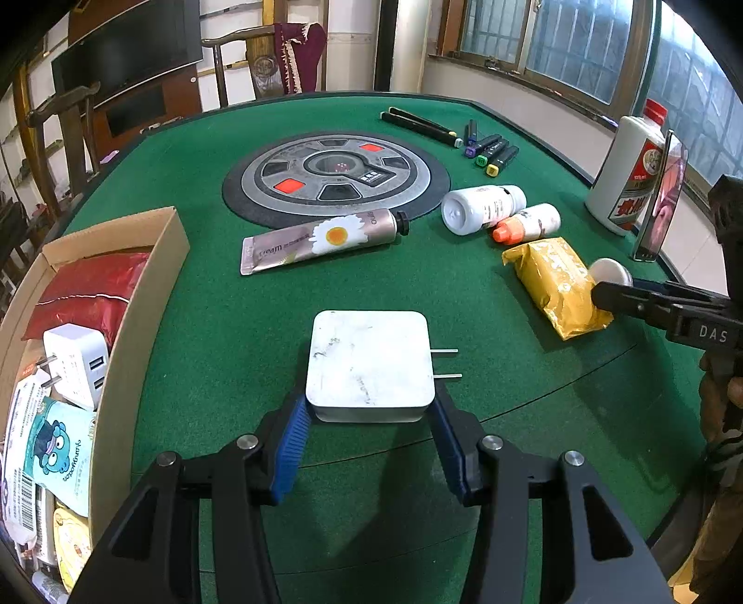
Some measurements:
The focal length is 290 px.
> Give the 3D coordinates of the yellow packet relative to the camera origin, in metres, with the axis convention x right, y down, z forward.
(0.118, -0.018, 0.151)
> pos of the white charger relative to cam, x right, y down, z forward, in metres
(0.000, 0.020, 0.112)
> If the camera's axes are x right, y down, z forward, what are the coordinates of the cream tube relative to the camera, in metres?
(-0.031, -0.046, 0.173)
